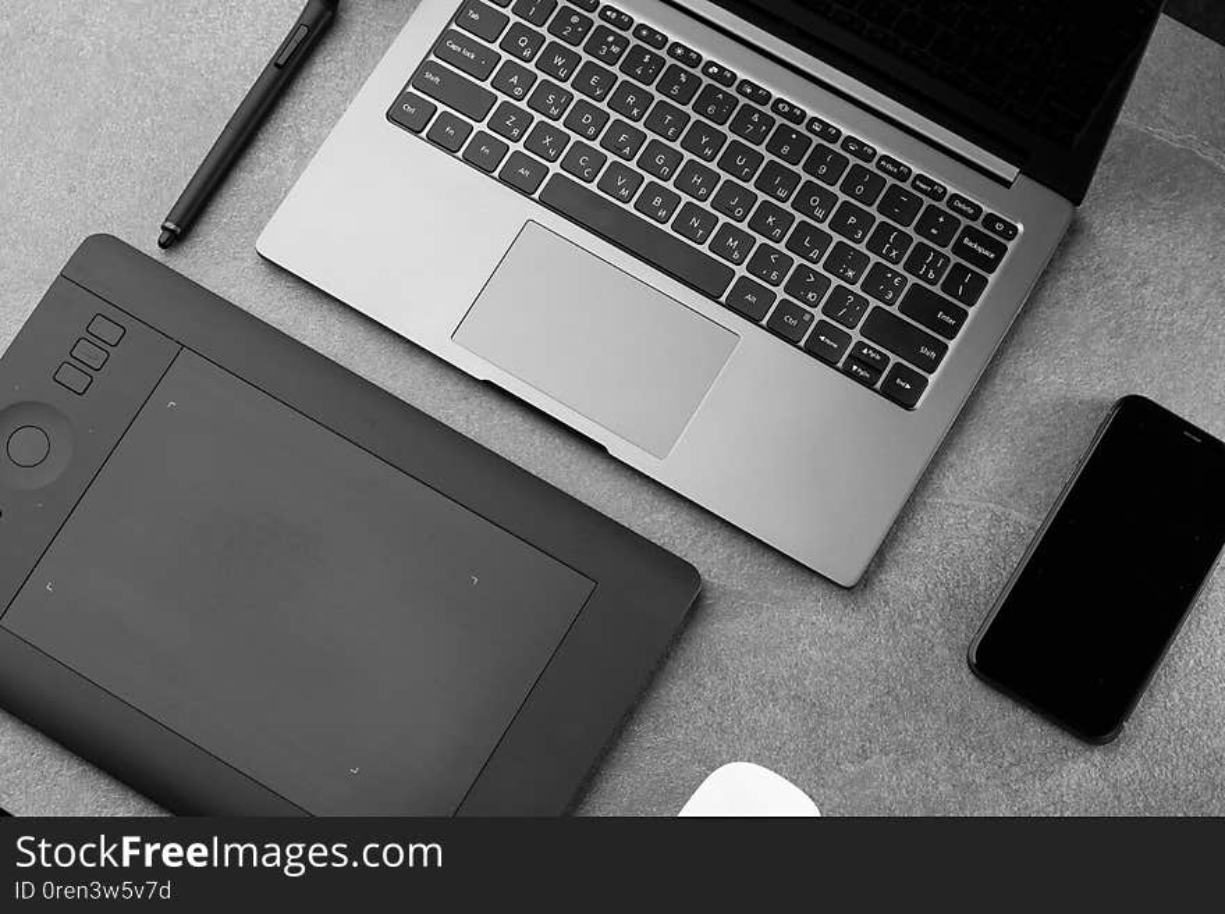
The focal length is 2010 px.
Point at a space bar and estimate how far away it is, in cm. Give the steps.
Location: (636, 237)
Endpoints: (544, 185), (727, 285)
Size in pixels = sqrt((727 - 544)^2 + (285 - 185)^2) = 209 px
Actual size: about 9.4 cm
Distance from the camera = focal length * actual size / size in pixels = 2010 * 9.4 / 209 = 90.4 cm
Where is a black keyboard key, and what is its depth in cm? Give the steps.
Location: (453, 91)
Endpoints: (416, 71), (489, 109)
Size in pixels = sqrt((489 - 416)^2 + (109 - 71)^2) = 82 px
Actual size: about 3.7 cm
Distance from the camera = focal length * actual size / size in pixels = 2010 * 3.7 / 82 = 90.7 cm
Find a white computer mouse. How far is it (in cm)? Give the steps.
Location: (748, 793)
Endpoints: (695, 792), (816, 804)
Size in pixels = sqrt((816 - 695)^2 + (804 - 792)^2) = 122 px
Actual size: about 5.3 cm
Distance from the camera = focal length * actual size / size in pixels = 2010 * 5.3 / 122 = 87.3 cm
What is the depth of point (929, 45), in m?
0.89
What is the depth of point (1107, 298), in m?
0.92
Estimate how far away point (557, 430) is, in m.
0.91
